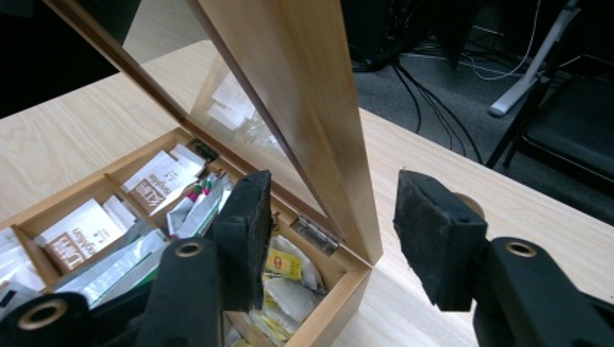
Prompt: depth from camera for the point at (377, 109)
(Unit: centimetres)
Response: About 152.5 centimetres.

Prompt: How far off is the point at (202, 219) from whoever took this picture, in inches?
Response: About 8.9 inches.

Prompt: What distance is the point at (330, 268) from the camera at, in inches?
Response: About 8.9 inches.

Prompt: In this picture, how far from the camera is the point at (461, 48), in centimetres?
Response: About 149.0 centimetres.

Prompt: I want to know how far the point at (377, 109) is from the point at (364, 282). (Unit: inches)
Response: About 55.2 inches.

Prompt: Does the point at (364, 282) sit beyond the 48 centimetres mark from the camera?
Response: No.

